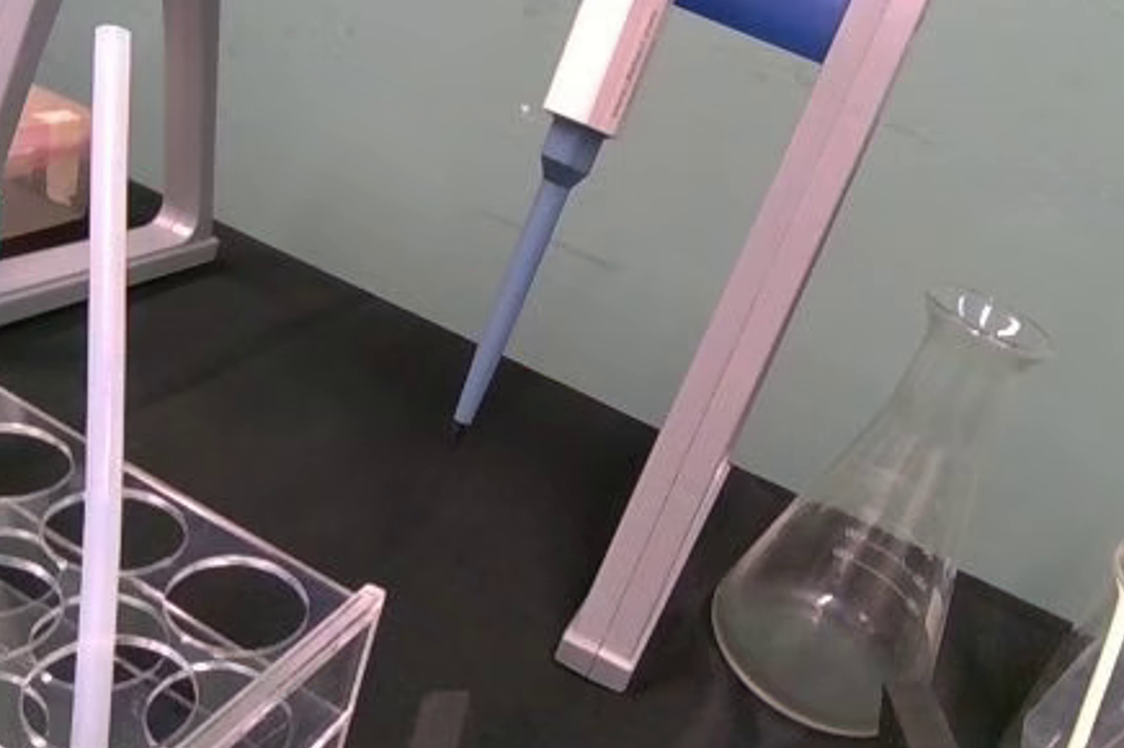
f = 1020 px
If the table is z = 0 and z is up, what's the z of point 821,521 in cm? 6.7
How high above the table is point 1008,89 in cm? 19.0
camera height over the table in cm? 23.6
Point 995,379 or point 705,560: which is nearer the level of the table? point 705,560
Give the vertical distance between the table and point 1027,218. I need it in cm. 12.4
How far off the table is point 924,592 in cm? 6.1
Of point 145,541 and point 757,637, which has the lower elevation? point 145,541
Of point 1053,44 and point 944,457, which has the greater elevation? point 1053,44
